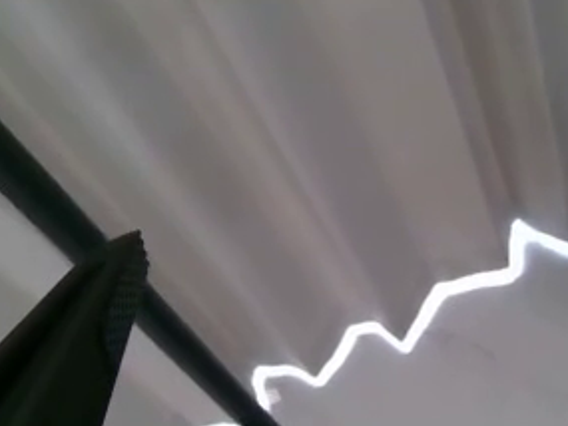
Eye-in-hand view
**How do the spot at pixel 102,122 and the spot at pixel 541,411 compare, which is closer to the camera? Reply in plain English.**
I'd say the spot at pixel 102,122.

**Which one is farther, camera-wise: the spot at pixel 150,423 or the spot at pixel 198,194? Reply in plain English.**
The spot at pixel 150,423 is deeper.

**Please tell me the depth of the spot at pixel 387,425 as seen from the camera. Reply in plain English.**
The camera is 1166 millimetres from the spot at pixel 387,425.

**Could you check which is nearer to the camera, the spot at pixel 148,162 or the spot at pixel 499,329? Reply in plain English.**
That would be the spot at pixel 148,162.

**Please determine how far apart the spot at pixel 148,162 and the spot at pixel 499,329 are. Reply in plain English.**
About 759 millimetres, straight-line.

